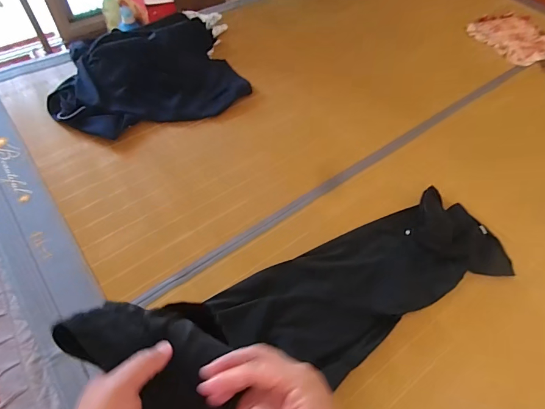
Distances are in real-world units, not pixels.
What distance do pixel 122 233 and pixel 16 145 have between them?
410mm

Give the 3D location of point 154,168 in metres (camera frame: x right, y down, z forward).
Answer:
(-0.303, -0.091, 0.911)

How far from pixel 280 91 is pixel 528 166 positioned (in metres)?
0.80

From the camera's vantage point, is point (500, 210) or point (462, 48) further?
point (462, 48)

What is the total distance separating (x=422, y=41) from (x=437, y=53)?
7.1 centimetres

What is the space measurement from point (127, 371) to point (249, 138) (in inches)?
31.96

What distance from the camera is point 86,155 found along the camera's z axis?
89.6cm

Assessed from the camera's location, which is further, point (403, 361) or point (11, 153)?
point (11, 153)

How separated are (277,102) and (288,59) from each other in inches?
7.66

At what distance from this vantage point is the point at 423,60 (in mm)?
1312

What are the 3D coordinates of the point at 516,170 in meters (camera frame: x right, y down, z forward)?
(0.758, -0.102, 1.122)

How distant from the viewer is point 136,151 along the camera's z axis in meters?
0.93

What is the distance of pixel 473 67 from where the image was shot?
129.1 centimetres

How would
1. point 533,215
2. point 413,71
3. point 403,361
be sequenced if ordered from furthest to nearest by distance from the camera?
1. point 413,71
2. point 533,215
3. point 403,361

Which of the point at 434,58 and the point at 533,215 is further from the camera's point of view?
the point at 434,58

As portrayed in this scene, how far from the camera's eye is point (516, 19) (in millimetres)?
1415

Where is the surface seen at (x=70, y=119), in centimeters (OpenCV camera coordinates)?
(-53.4, -22.4, 94.2)

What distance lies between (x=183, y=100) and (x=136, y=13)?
3.946 ft

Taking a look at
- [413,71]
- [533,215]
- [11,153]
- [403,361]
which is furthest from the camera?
[413,71]

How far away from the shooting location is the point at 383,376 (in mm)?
611

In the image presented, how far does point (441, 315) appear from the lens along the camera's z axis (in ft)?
2.25

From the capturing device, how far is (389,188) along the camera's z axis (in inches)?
36.83

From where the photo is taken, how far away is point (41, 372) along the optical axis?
2.021 feet
